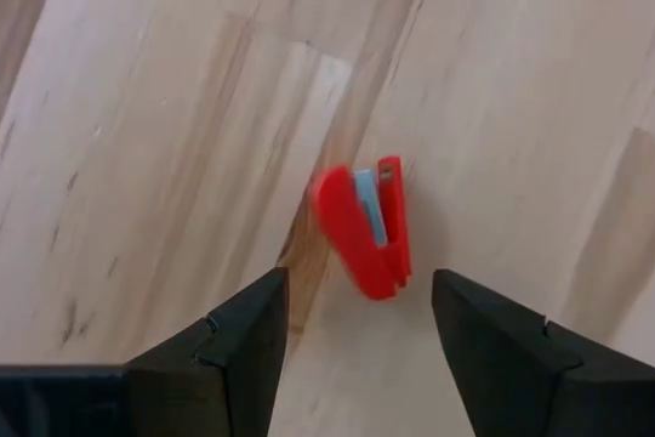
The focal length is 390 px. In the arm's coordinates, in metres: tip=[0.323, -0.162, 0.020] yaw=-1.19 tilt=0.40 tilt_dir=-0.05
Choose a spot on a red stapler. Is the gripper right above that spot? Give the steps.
Red stapler: at (366, 231)
Going straight down, the gripper lands at: (359, 289)
Gap right in the picture ≈ 0.001 m
Gap up in the picture ≈ 0.017 m
Picture right, in the arm's axes = (cos(yaw), sin(yaw)) = (cos(-1.19), sin(-1.19)) = (0.372, -0.928)
Picture up, in the arm's axes = (-sin(yaw), cos(yaw)) = (0.928, 0.372)
Move = gap right · picture right + gap up · picture up = 0.001 · (0.372, -0.928) + 0.017 · (0.928, 0.372) = (0.016, 0.005) m
Target = tip + move = (0.323, -0.162) + (0.016, 0.005) = (0.339, -0.157) m
Length of the move = √(0.016² + 0.005²) = 0.017 m
Lined up (within 0.02 m)? 0.017 < 0.02, so yes
